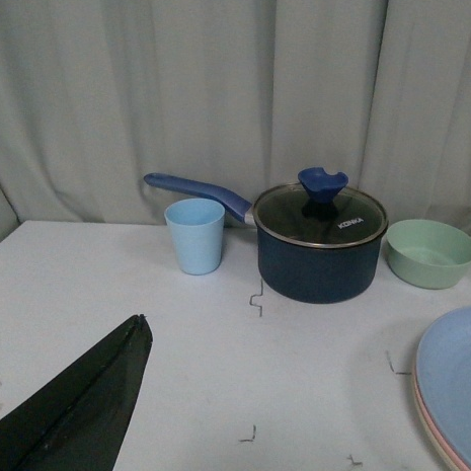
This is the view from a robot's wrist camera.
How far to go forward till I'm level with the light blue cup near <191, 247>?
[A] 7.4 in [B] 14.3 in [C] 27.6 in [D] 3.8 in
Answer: B
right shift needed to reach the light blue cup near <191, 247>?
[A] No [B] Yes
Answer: A
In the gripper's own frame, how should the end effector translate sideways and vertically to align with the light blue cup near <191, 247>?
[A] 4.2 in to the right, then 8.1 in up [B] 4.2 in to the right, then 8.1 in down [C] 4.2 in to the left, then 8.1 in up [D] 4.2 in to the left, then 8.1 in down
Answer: D
